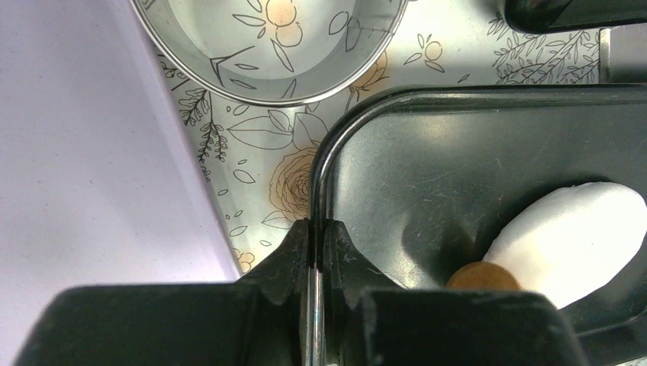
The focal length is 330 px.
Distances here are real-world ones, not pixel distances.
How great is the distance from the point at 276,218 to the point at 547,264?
0.519 feet

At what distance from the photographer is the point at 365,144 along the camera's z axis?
14.5 centimetres

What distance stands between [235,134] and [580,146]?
7.03 inches

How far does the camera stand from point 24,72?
10.3 centimetres

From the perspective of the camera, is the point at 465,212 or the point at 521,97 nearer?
the point at 521,97

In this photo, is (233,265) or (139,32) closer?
(139,32)

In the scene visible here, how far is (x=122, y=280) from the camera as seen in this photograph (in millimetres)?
147

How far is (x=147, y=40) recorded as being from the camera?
10.8 centimetres

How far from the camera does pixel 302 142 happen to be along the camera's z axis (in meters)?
0.139

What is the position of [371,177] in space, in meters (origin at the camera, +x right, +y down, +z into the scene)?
(0.021, -0.004, 0.154)

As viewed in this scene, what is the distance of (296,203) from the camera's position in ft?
0.498

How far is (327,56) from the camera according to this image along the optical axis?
0.409 feet

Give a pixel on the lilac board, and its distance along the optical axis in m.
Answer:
(76,152), 0.117 m

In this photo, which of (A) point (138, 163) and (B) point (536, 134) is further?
(B) point (536, 134)

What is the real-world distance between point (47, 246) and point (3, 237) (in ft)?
0.045

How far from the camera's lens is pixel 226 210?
0.474 ft

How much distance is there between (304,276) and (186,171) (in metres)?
0.075

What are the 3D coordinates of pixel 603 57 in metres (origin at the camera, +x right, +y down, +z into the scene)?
(0.134, -0.062, 0.157)

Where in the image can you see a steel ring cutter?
(304, 90)
